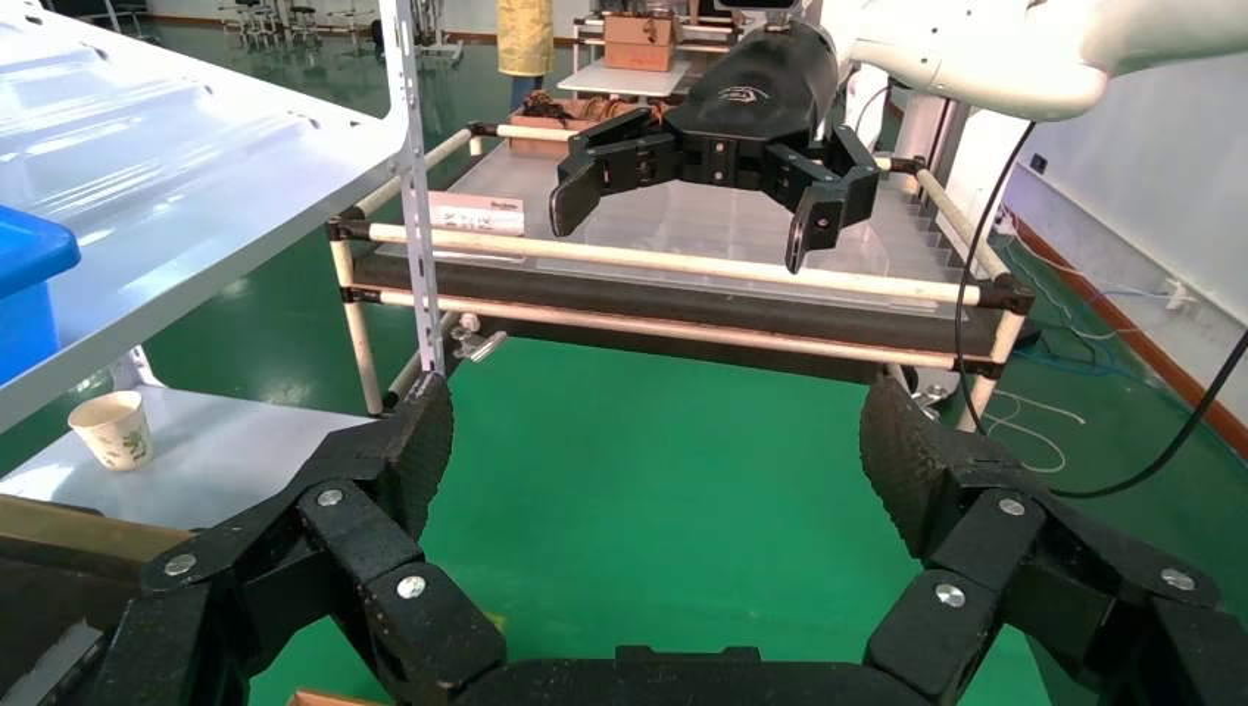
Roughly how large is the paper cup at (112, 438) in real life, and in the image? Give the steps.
True size ≈ 9.7 cm
Endpoints: (102, 396), (120, 469)
Apparent size = √((120 - 102)² + (469 - 396)²) = 75 px
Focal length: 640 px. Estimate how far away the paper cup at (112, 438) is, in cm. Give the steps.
Depth = focal length · true size / apparent size = 640 · 9.7 / 75 = 82.8 cm
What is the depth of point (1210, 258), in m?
2.076
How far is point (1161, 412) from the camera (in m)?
2.085
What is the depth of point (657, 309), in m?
1.029
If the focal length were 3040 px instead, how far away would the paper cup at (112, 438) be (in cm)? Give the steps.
Depth = focal length · true size / apparent size = 3040 · 9.7 / 75 = 393.2 cm
